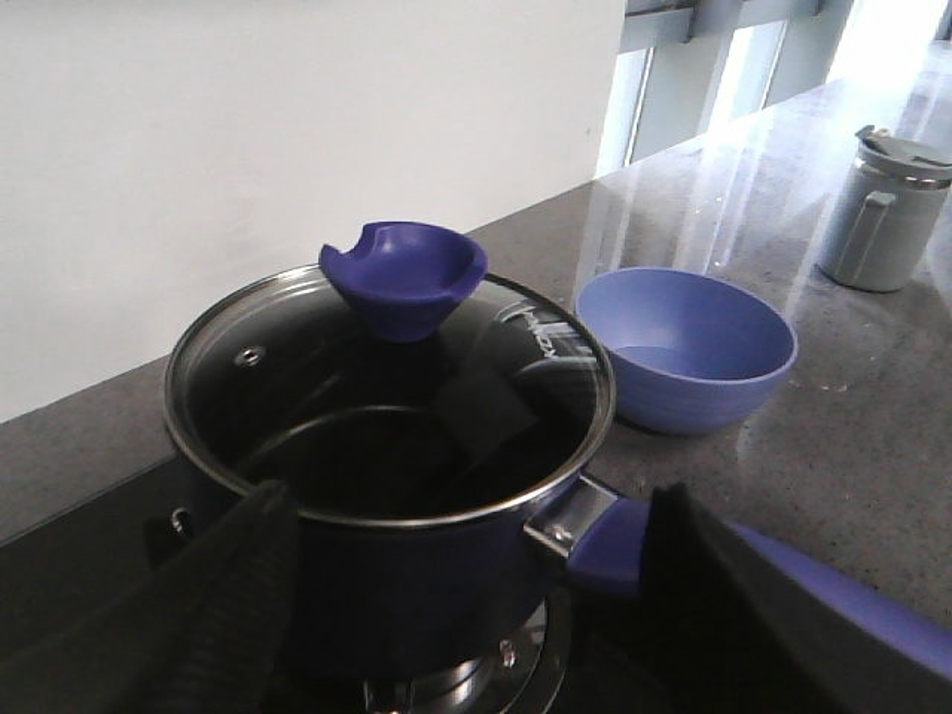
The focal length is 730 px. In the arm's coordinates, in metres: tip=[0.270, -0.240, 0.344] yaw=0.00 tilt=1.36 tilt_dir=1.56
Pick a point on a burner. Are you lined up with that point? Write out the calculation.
Burner: pixel (516, 677)
Spot straight below the gripper: below the image
Offset right in the image ~ 0.033 m
Offset up in the image ~ 0.110 m
Image right, in the arm's axes = (cos(yaw), sin(yaw)) = (cos(0.00), sin(0.00)) = (1.000, 0.000)
Image up, in the arm's axes = (-sin(yaw), cos(yaw)) = (0.000, 1.000)
Move = offset right * image right + offset up * image up = 0.033 * (1.000, 0.000) + 0.110 * (0.000, 1.000) = (0.033, 0.110) m
Target = tip + move = (0.270, -0.240) + (0.033, 0.110) = (0.303, -0.130) m
Length of the move = sqrt(0.033**2 + 0.110**2) = 0.115 m
Lined up (within 0.02 m)? 0.115 >= 0.02, so no
